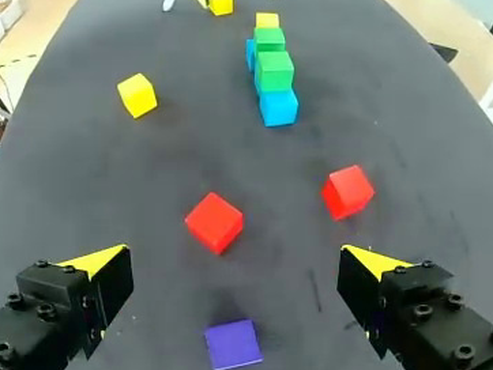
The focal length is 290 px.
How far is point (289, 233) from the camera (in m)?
0.224
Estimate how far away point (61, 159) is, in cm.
26.0
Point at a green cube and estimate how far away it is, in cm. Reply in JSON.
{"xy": [274, 67], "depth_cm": 25.7}
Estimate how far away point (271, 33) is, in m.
0.293
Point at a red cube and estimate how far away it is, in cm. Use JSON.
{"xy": [214, 221], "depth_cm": 19.8}
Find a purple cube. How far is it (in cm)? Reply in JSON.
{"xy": [232, 343], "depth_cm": 14.6}
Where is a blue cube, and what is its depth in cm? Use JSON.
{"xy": [278, 104], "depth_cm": 27.1}
